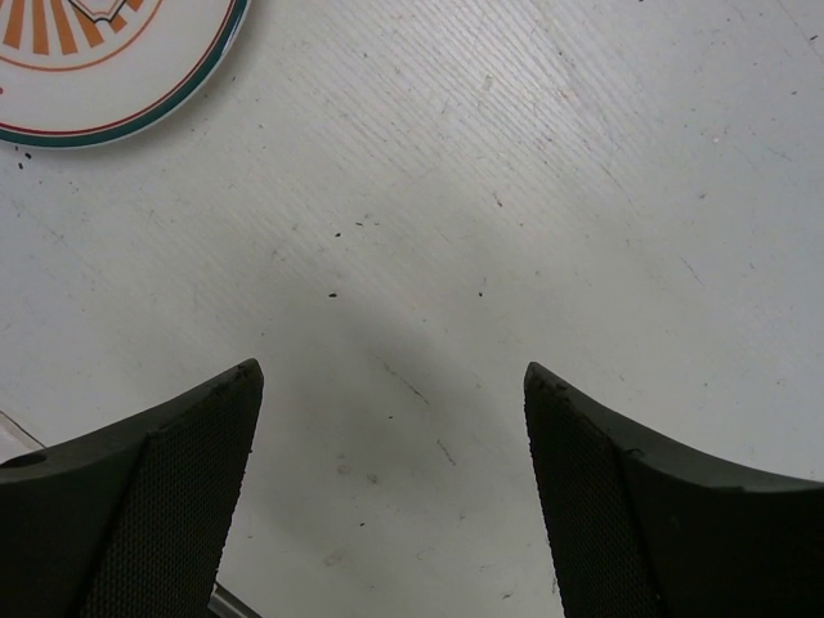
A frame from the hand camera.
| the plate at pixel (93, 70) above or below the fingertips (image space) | above |
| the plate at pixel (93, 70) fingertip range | 18.3 cm |
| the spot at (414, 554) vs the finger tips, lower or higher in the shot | lower |
